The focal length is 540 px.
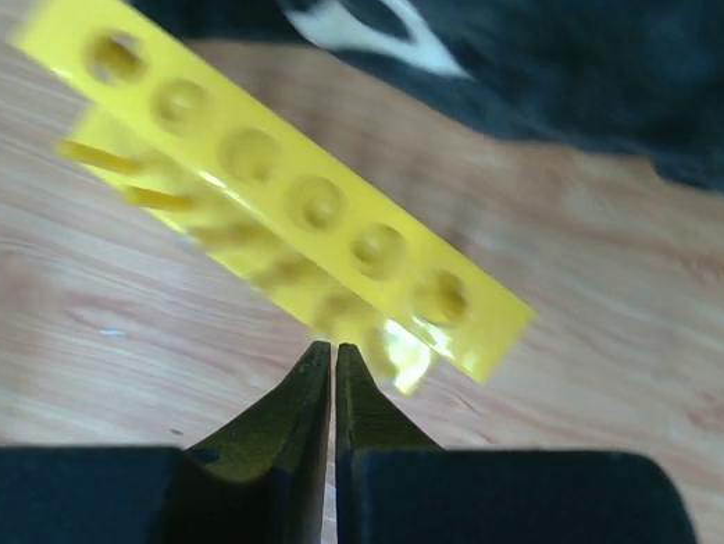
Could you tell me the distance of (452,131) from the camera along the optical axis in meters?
0.306

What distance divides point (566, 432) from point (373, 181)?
18.7 centimetres

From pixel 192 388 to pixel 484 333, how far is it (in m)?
0.178

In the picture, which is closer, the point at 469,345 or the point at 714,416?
the point at 469,345

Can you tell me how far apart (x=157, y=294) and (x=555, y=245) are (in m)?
0.229

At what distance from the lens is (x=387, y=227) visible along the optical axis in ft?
0.710

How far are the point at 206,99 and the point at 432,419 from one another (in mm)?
213

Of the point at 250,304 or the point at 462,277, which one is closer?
the point at 462,277

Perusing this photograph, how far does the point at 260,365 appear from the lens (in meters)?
0.310

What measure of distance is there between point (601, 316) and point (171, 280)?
0.818 ft

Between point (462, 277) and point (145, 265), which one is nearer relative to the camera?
point (462, 277)

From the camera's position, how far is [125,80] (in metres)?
0.210

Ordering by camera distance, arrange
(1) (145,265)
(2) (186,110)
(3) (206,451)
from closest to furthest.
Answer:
(3) (206,451) → (2) (186,110) → (1) (145,265)

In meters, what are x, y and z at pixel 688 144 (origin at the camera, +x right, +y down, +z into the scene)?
(0.104, -0.041, 0.173)

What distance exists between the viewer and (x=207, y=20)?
27.8cm

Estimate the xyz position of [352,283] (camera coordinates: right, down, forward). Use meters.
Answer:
(-0.004, 0.005, 0.217)

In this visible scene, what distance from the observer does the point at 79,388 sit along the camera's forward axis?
307mm

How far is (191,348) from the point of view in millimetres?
308

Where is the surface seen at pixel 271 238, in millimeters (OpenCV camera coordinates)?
(-49, -18, 292)

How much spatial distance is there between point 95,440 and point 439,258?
0.232 metres

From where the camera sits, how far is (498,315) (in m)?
0.219

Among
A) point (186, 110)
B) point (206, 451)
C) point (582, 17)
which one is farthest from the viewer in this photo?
point (186, 110)

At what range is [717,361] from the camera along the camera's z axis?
32.1 centimetres
